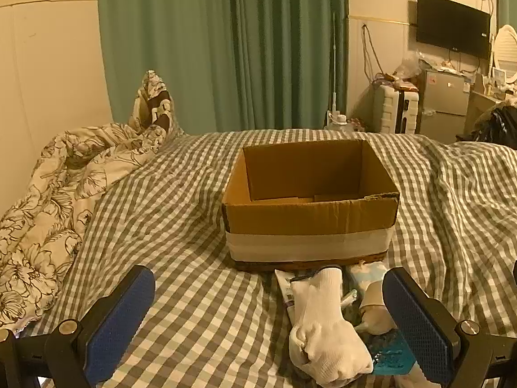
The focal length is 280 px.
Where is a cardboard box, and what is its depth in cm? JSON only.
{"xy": [300, 205], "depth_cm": 31.2}
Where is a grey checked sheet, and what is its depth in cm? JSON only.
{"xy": [205, 386], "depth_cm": 16.8}
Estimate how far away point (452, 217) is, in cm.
38.6
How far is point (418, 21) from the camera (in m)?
1.684
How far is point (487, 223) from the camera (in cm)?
36.6
